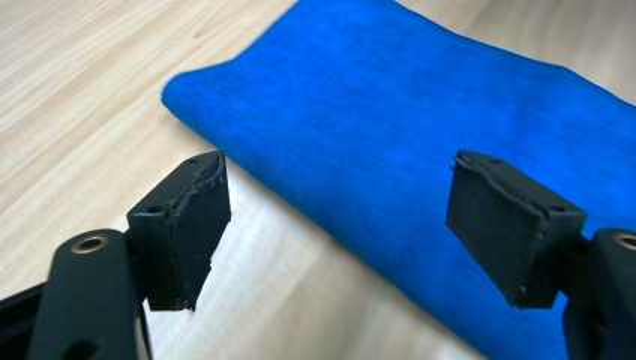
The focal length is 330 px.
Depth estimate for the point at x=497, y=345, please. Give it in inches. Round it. roughly 5 in
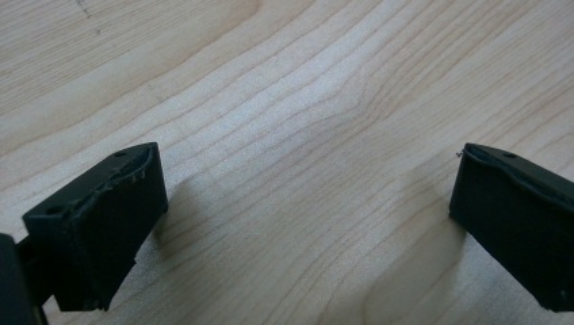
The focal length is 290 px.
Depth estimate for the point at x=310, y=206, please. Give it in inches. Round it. roughly 4 in
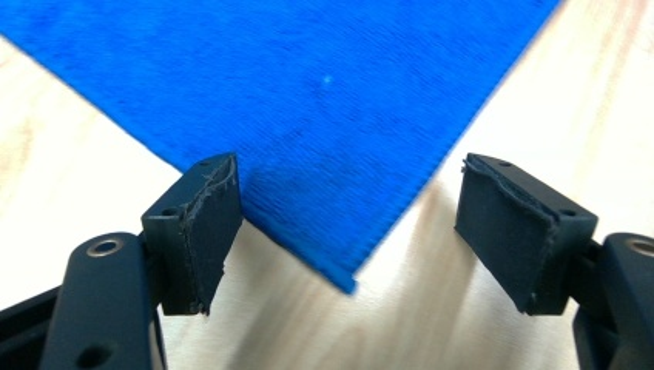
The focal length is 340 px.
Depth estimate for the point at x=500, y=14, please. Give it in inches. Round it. roughly 5 in
